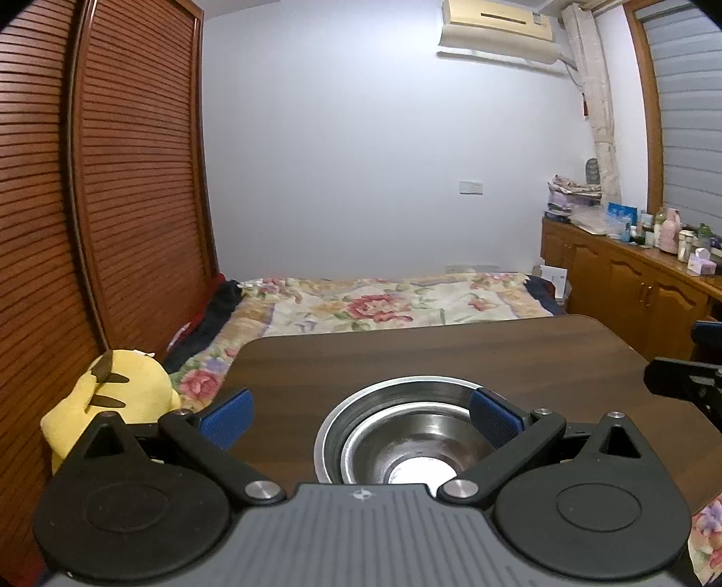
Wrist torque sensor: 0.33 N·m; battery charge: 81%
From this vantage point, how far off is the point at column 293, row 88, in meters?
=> 1.876 metres
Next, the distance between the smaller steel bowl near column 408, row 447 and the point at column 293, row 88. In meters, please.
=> 2.345 metres
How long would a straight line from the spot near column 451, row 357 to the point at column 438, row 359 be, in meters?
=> 0.021 metres
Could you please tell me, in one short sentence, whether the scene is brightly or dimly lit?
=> The scene is fairly brightly lit.
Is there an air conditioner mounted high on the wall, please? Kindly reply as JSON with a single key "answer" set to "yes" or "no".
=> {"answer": "yes"}
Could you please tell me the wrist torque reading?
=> 0.33 N·m
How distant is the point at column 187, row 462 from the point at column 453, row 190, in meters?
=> 2.388 metres
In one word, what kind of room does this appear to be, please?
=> Bedroom
